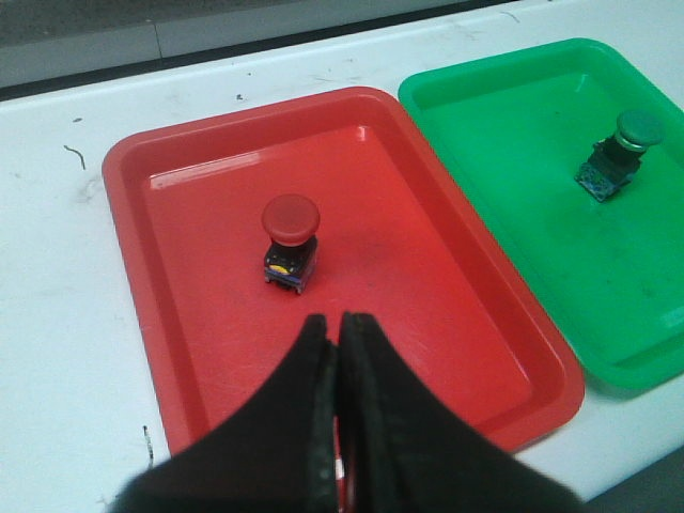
The scene depth at the point at (x=64, y=34) is 0.463 m.
The scene depth at the point at (x=67, y=473) is 0.312 m.
The scene depth at the point at (x=57, y=377) is 0.345 m.
The scene depth at the point at (x=87, y=430) is 0.327 m.
The scene depth at the point at (x=239, y=21) is 0.531 m.
The scene depth at the point at (x=523, y=172) is 0.487 m.
By my estimate, the point at (x=429, y=128) is 0.471 m from the camera.
